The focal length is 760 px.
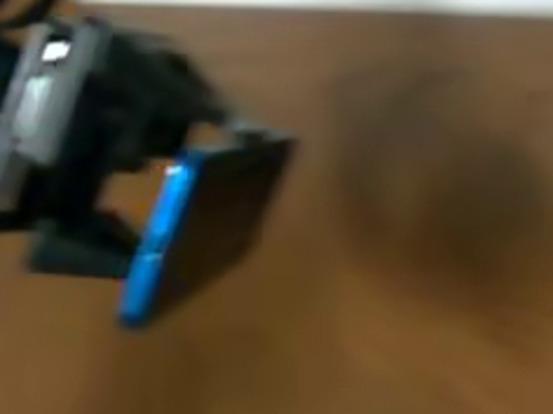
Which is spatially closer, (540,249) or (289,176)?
(540,249)

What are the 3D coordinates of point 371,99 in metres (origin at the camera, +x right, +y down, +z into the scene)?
(0.086, -0.094, 0.670)

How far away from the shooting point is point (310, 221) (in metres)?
0.609

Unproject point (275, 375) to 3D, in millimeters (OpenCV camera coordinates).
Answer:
(1, 117, 528)

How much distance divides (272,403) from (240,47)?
43.9 centimetres

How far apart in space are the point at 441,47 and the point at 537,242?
0.245 m

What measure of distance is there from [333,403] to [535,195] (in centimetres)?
19.9

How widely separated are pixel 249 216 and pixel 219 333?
0.229 metres

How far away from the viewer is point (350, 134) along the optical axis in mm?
653

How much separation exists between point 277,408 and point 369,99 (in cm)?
29.2

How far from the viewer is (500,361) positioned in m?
0.446

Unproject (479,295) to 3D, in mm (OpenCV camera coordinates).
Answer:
(134, 58, 484)

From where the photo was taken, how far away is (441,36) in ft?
2.220

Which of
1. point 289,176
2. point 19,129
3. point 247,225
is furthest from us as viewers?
point 289,176

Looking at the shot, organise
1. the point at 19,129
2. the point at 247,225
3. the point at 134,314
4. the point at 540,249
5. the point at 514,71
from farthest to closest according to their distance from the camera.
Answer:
1. the point at 514,71
2. the point at 540,249
3. the point at 247,225
4. the point at 19,129
5. the point at 134,314

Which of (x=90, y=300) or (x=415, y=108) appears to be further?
(x=90, y=300)

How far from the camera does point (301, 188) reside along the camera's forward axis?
0.640 metres

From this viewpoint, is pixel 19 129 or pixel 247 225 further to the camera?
pixel 247 225

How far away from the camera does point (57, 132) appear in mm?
343

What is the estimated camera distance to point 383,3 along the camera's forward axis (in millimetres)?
752

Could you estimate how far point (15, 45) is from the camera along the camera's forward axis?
37.3 centimetres

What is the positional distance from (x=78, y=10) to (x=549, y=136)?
745 millimetres

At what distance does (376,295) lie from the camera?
528 mm
